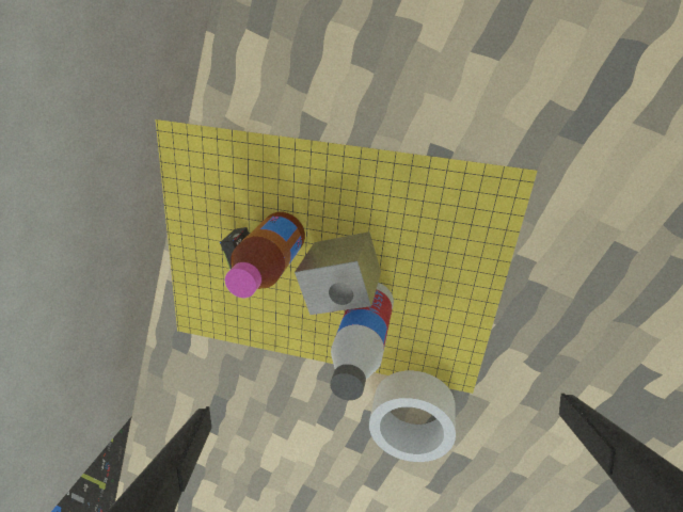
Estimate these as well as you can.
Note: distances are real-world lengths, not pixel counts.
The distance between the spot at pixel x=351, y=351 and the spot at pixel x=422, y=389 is 16 cm.
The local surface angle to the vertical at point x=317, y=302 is 90°.
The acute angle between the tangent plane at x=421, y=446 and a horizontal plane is 90°.
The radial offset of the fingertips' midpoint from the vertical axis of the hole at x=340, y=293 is 16 cm.
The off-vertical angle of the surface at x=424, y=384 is 0°.
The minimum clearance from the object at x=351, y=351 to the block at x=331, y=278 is 1 cm.
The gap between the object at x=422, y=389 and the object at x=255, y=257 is 20 cm.
